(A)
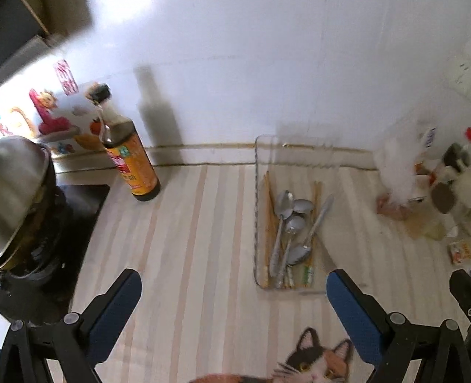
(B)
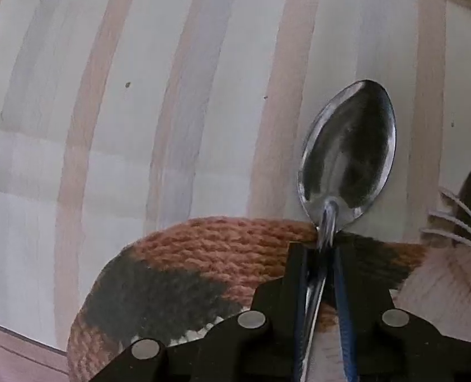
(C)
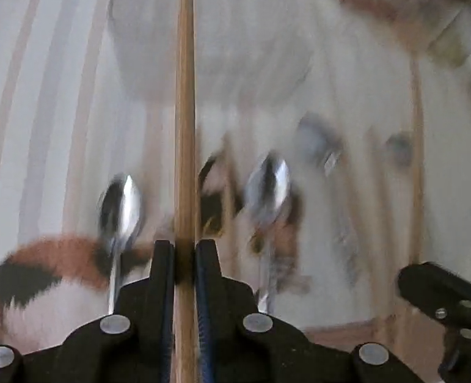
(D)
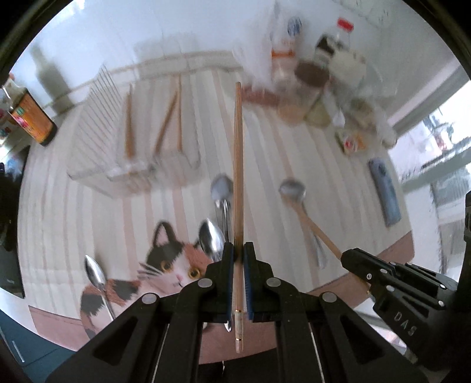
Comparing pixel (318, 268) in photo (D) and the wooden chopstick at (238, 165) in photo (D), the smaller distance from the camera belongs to the wooden chopstick at (238, 165) in photo (D).
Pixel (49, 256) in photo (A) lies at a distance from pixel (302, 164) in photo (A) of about 21.7 inches.
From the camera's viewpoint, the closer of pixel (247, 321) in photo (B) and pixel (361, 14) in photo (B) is pixel (247, 321) in photo (B).
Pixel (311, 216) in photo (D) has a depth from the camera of 10.4 inches.
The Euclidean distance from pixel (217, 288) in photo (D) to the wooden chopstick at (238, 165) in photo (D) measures 3.4 inches.
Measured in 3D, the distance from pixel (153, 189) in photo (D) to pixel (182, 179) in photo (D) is 1.9 inches.
